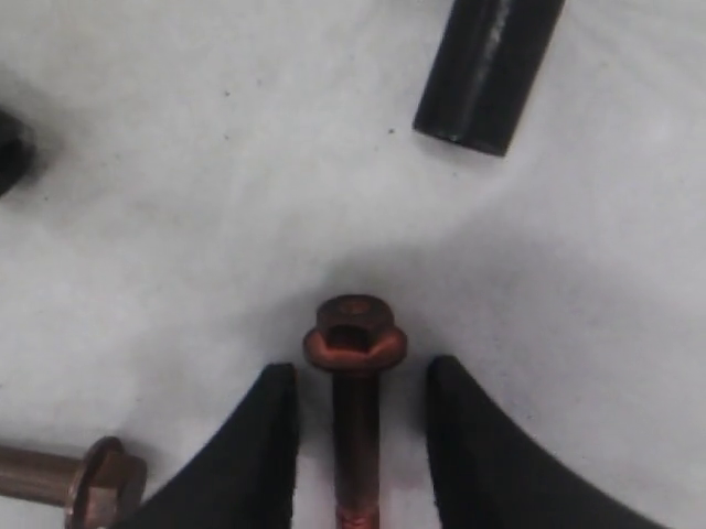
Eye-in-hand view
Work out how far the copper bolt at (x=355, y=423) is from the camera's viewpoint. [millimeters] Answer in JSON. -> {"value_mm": 99}
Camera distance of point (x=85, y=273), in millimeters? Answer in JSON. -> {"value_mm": 102}
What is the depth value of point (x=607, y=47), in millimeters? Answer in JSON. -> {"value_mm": 93}
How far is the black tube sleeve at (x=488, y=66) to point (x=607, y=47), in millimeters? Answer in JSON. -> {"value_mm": 26}
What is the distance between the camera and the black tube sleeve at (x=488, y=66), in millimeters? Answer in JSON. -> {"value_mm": 82}
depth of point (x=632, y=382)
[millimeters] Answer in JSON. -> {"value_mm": 112}
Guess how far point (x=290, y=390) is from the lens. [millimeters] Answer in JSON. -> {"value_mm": 109}
